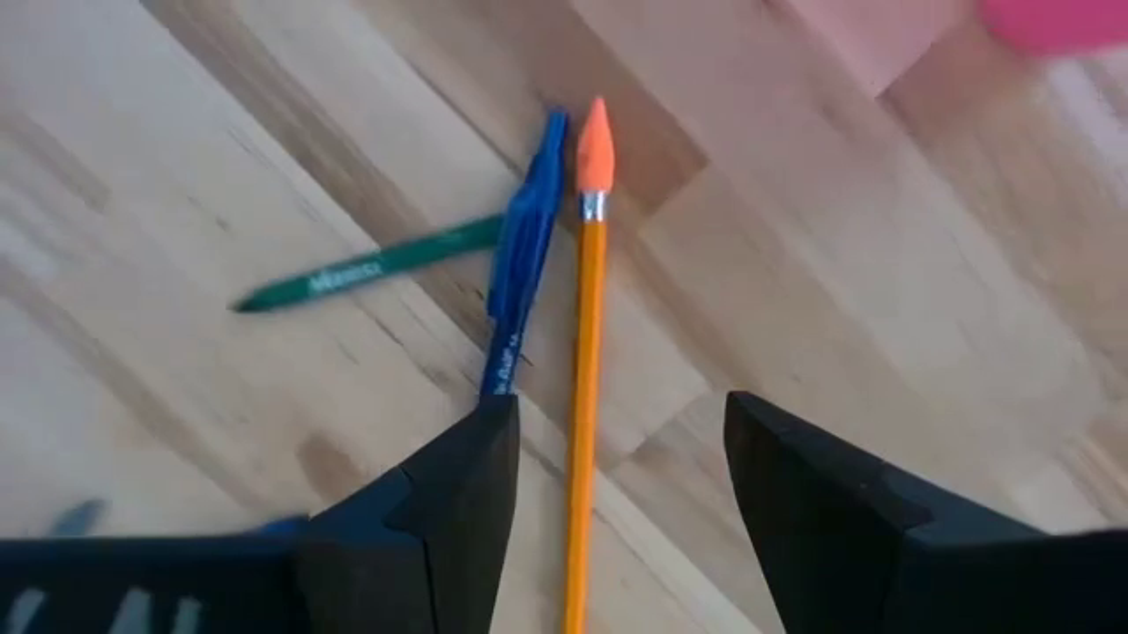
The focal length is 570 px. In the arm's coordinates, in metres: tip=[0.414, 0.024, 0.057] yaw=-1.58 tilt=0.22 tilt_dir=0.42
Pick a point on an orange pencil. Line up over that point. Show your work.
Orange pencil: at (586, 368)
Spot straight below the gripper: (630, 347)
Error right in the image ≈ -0.013 m
Error up in the image ≈ -0.006 m
Image right, in the arm's axes = (cos(yaw), sin(yaw)) = (cos(-1.58), sin(-1.58)) = (-0.009, -1.000)
Image up, in the arm's axes = (-sin(yaw), cos(yaw)) = (1.000, -0.009)
Move = error right × image right + error up × image up = -0.013 × (-0.009, -1.000) + (-0.006) × (1.000, -0.009) = (-0.006, 0.013) m
New position = tip + move = (0.414, 0.024) + (-0.006, 0.013) = (0.408, 0.037) m
Distance to move = √((-0.006)² + 0.013²) = 0.014 m
Lined up before moving (within 0.02 m)? 0.014 < 0.02, so yes
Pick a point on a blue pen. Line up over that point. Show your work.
Blue pen: at (526, 247)
Spot straight below the gripper: (630, 347)
Error right in the image ≈ -0.030 m
Error up in the image ≈ 0.030 m
Image right, in the arm's axes = (cos(yaw), sin(yaw)) = (cos(-1.58), sin(-1.58)) = (-0.009, -1.000)
Image up, in the arm's axes = (-sin(yaw), cos(yaw)) = (1.000, -0.009)
Move = error right × image right + error up × image up = -0.030 × (-0.009, -1.000) + 0.030 × (1.000, -0.009) = (0.030, 0.030) m
New position = tip + move = (0.414, 0.024) + (0.030, 0.030) = (0.444, 0.054) m
Distance to move = √(0.030² + 0.030²) = 0.042 m
Lined up before moving (within 0.02 m)? 0.042 ≥ 0.02, so no
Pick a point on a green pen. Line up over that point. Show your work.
Green pen: at (369, 265)
Spot straight below the gripper: (630, 347)
Error right in the image ≈ -0.077 m
Error up in the image ≈ 0.025 m
Image right, in the arm's axes = (cos(yaw), sin(yaw)) = (cos(-1.58), sin(-1.58)) = (-0.009, -1.000)
Image up, in the arm's axes = (-sin(yaw), cos(yaw)) = (1.000, -0.009)
Move = error right × image right + error up × image up = -0.077 × (-0.009, -1.000) + 0.025 × (1.000, -0.009) = (0.026, 0.077) m
New position = tip + move = (0.414, 0.024) + (0.026, 0.077) = (0.440, 0.101) m
Distance to move = √(0.026² + 0.077²) = 0.081 m
Lined up before moving (within 0.02 m)? 0.081 ≥ 0.02, so no
